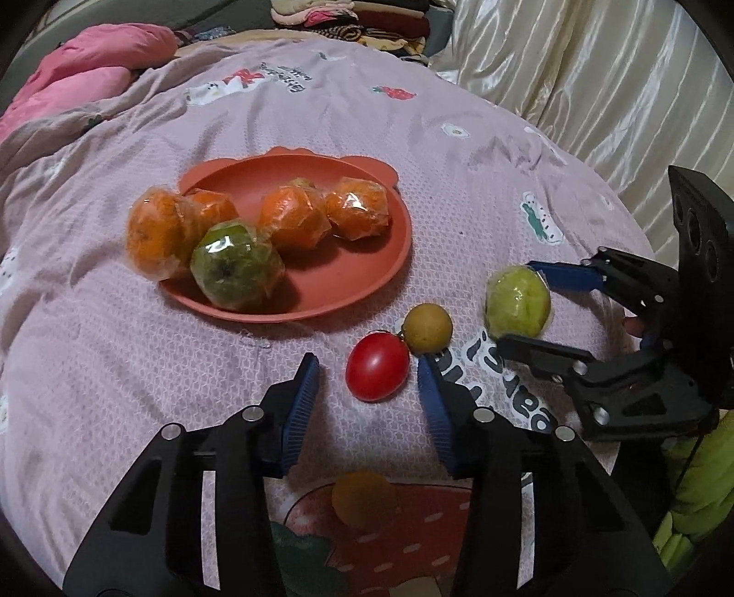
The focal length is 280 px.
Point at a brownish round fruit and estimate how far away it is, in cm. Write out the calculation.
Pixel: (428, 329)
Endpoints: (412, 308), (442, 350)
Span in the image = sqrt((442 - 412)^2 + (350 - 308)^2) = 52 px
Real span: about 2.6 cm
Depth = focal length * real span / span in the image = 280 * 2.6 / 52 = 14.0 cm
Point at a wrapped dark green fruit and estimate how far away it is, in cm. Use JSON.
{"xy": [236, 266], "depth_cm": 11.0}
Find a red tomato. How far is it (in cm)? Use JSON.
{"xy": [376, 371], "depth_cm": 12.0}
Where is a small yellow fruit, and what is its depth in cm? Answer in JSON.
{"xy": [362, 501], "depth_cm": 8.9}
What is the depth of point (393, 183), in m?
0.184
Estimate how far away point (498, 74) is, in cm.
99.6
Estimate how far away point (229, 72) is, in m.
0.356
